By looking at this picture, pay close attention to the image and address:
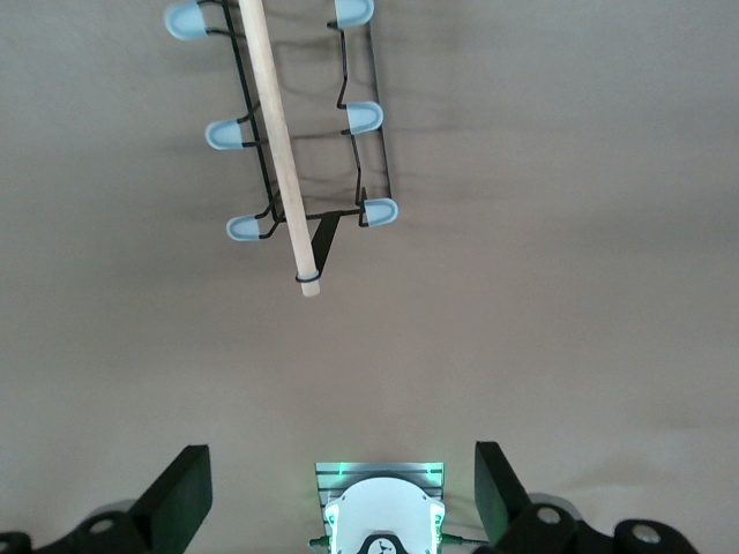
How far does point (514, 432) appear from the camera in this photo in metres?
0.630

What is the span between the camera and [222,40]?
16.66 inches

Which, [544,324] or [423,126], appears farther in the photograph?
[544,324]

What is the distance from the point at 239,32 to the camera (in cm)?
42.0

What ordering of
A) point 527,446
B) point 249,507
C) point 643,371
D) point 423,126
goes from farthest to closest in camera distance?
point 249,507
point 527,446
point 643,371
point 423,126

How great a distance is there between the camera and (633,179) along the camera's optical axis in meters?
0.471

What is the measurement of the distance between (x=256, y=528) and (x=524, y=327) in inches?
21.69

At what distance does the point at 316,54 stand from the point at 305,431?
483 millimetres

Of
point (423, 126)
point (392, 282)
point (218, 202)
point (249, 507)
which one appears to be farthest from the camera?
point (249, 507)

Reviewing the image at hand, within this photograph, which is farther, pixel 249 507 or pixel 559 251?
pixel 249 507

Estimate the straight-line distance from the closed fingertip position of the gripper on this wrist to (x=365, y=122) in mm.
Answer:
230

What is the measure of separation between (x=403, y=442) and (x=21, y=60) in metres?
0.628

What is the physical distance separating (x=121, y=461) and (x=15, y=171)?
0.439 metres

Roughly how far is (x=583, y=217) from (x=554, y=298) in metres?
0.102

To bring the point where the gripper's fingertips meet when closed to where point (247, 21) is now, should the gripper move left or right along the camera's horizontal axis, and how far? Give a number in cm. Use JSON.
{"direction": "left", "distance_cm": 6.2}

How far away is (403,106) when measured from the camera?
0.445 metres

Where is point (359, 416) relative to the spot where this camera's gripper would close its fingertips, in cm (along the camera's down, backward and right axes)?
(12.5, -45.9, -0.8)

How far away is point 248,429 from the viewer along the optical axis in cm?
64.1

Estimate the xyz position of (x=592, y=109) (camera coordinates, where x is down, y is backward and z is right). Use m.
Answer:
(-0.172, -0.442, 0.219)

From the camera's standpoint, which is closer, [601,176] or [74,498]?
[601,176]

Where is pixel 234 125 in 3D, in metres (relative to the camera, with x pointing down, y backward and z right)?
(-0.110, -0.313, -0.097)

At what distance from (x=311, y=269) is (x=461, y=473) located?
485 millimetres

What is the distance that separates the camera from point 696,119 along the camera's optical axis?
0.443 metres

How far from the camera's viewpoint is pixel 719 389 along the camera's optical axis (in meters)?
0.588

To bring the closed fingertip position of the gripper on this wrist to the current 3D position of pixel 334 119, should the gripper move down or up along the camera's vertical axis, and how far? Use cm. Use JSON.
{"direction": "up", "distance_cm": 22.7}

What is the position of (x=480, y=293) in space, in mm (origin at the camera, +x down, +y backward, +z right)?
(14, -535, 129)

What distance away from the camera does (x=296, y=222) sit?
308mm
